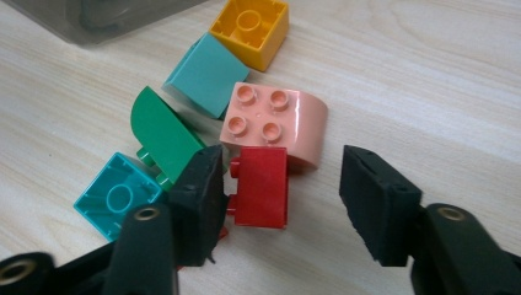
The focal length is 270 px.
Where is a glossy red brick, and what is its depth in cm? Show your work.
Location: (262, 187)
Edges: (257, 226), (260, 147)
Apparent size = √((260 − 257)² + (226 − 147)²) = 79 px
Actual size ≈ 2.7 cm
Depth = focal length × actual size ÷ apparent size = 270 × 2.7 ÷ 79 = 9.2 cm
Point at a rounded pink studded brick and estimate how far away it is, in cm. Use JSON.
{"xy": [274, 127], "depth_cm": 12.1}
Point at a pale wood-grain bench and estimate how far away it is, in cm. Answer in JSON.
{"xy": [431, 92], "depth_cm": 13.8}
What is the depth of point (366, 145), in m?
0.14
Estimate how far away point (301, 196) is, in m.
0.13
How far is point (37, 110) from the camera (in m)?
0.17
